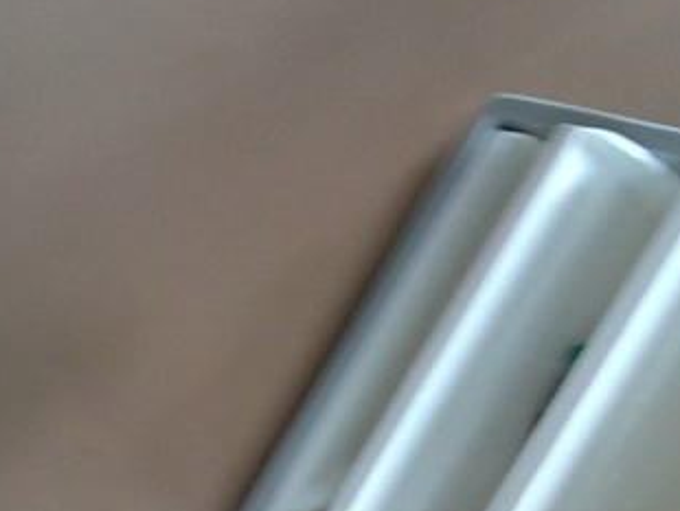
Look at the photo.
How far back from the lens is the spot at (71, 483)? I need it in m. 0.399 meters
How far back from the lens is the spot at (1, 446)? I need it in m. 0.374 meters
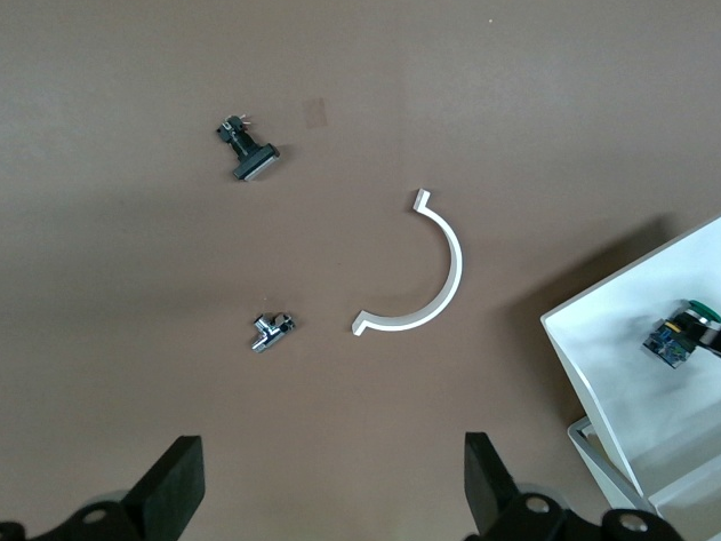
How far back from the lens is the spot at (331, 119)? I need it in m. 0.498 meters
How far back from the lens is the spot at (55, 333)? I need it in m. 0.533 meters
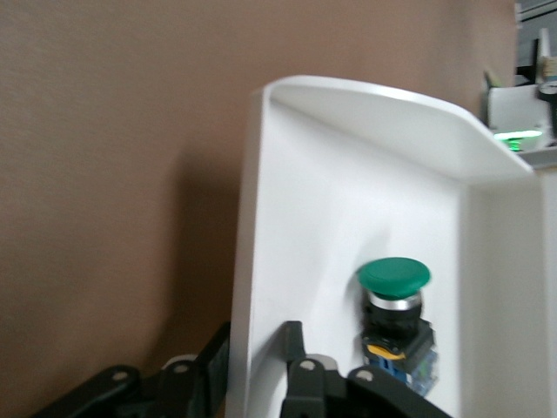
How far back from the lens is the spot at (307, 112)? I need it in m. 0.167 meters
How far back from the lens is the spot at (484, 285)? I need it in m. 0.297 meters
